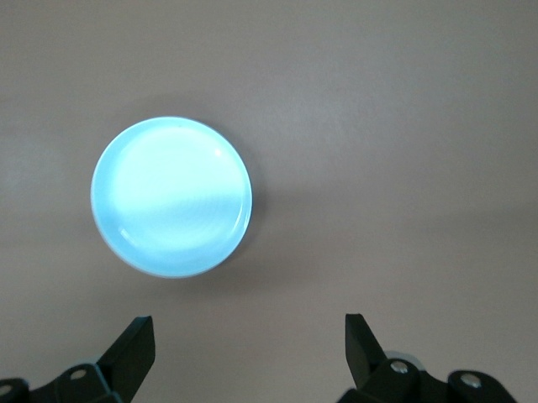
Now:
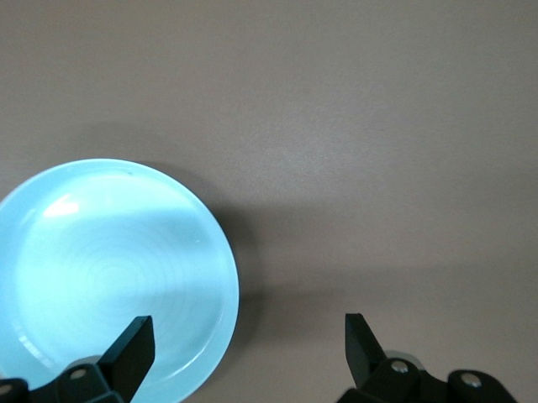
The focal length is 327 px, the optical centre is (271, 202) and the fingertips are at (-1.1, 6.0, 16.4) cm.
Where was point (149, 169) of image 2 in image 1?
[199, 124]
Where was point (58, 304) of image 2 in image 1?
[140, 210]
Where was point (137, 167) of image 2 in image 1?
[191, 123]
